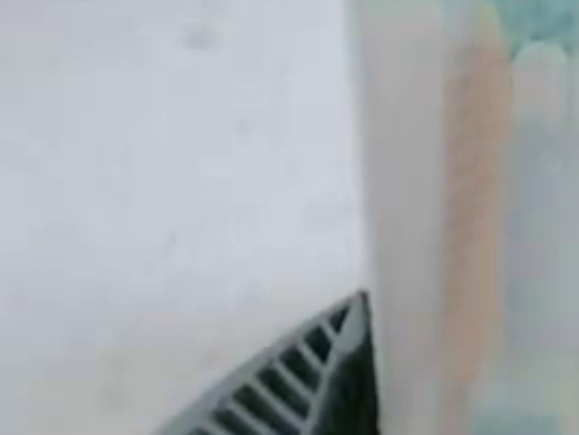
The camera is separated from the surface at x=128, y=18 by 40.3 cm.
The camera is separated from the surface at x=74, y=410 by 27.8 cm.
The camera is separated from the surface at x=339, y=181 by 32.2 cm.
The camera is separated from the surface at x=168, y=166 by 34.0 cm.
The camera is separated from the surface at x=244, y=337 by 28.5 cm.
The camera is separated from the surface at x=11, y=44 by 40.1 cm.
